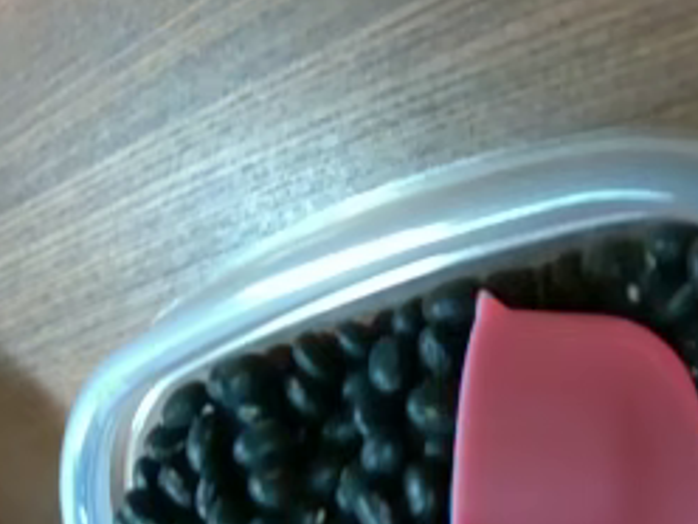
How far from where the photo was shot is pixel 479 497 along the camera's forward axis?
0.114m

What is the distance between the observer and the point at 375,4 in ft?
0.678

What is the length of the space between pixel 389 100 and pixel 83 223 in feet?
0.384

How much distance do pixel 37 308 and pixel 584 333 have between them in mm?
219

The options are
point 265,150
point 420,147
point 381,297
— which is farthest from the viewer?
point 265,150

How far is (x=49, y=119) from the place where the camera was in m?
0.284

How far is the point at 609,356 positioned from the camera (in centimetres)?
12.4

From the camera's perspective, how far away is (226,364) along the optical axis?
16.3cm

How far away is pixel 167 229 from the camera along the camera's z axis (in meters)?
0.260

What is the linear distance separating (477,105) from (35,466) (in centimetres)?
20.7

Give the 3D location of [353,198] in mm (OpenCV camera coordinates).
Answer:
(2, -15, 219)

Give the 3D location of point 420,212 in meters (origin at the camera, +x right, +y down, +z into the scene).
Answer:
(0.010, -0.007, 0.124)

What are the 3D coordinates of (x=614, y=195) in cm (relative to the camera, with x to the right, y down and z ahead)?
(3.2, -0.8, 10.5)

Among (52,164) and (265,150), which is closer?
(265,150)

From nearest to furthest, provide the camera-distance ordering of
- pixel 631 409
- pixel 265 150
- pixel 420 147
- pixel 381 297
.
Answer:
pixel 631 409 < pixel 381 297 < pixel 420 147 < pixel 265 150

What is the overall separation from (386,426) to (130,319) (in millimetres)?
146

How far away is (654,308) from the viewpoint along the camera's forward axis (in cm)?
13.2

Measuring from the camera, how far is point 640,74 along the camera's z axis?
0.172 meters

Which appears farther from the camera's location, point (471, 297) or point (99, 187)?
point (99, 187)

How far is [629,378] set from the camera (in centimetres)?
12.3

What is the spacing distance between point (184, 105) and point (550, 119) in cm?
10.6

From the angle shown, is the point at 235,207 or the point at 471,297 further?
the point at 235,207
